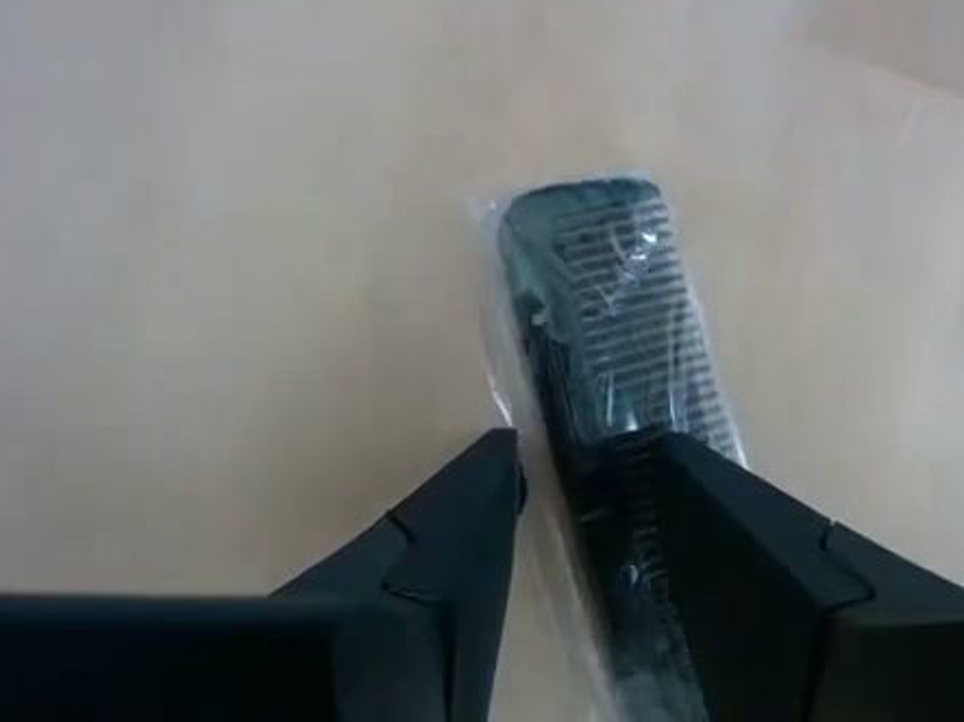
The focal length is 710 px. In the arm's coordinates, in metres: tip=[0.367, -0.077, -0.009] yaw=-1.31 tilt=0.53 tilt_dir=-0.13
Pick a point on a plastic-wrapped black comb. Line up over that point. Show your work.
Plastic-wrapped black comb: at (603, 353)
Going straight down, the gripper lands at: (582, 460)
Offset right in the picture ≈ 0.000 m
Offset up in the picture ≈ 0.016 m
Picture right, in the arm's axes = (cos(yaw), sin(yaw)) = (cos(-1.31), sin(-1.31)) = (0.258, -0.966)
Picture up, in the arm's axes = (-sin(yaw), cos(yaw)) = (0.966, 0.258)
Move = offset right × picture right + offset up × picture up = 0.000 × (0.258, -0.966) + 0.016 × (0.966, 0.258) = (0.015, 0.004) m
Target = tip + move = (0.367, -0.077) + (0.015, 0.004) = (0.382, -0.073) m
Length of the move = √(0.015² + 0.004²) = 0.016 m
Already lined up (within 0.02 m)? 0.016 < 0.02, so yes
